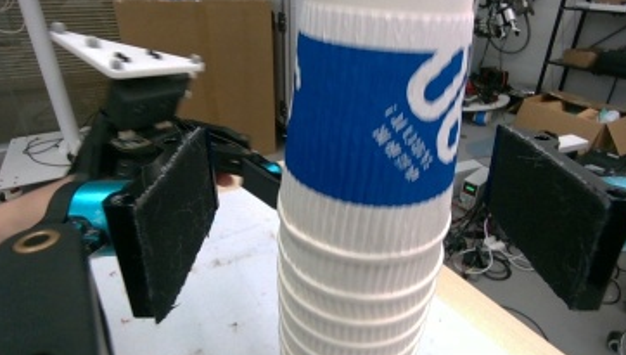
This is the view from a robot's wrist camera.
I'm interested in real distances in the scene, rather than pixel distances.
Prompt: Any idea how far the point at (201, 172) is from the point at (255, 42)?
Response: The estimated distance from the point at (255, 42) to the point at (201, 172) is 2.05 m.

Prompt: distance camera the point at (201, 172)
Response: Looking through the camera, the point at (201, 172) is about 0.10 m away.

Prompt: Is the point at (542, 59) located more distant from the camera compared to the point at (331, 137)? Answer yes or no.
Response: Yes

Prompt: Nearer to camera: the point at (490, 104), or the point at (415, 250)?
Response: Checking the point at (490, 104) against the point at (415, 250), the one with less depth is the point at (415, 250).

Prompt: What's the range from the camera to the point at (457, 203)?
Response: The depth of the point at (457, 203) is 1.87 m.

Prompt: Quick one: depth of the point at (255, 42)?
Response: The camera is separated from the point at (255, 42) by 2.00 m.

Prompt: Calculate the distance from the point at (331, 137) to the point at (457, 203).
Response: Straight-line distance, the point at (331, 137) to the point at (457, 203): 1.89 m.

